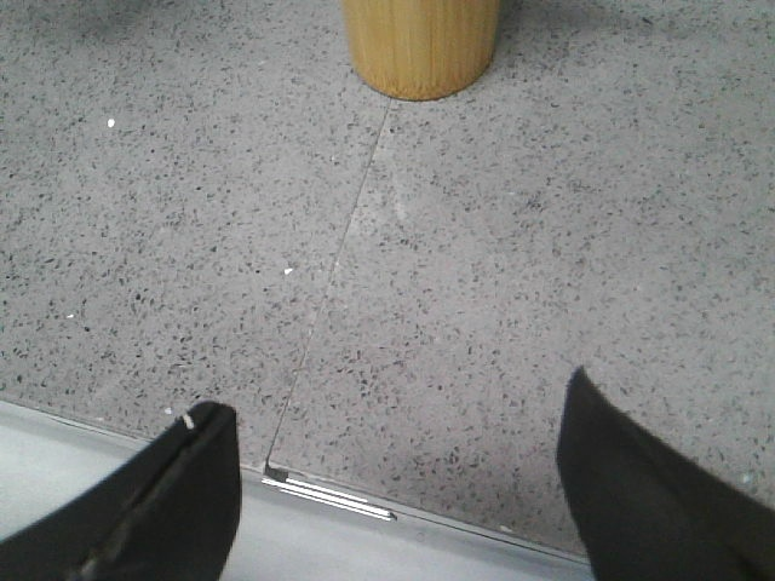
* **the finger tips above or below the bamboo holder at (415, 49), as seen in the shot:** below
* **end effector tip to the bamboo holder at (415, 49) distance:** 22 centimeters
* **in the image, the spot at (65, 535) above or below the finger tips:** below
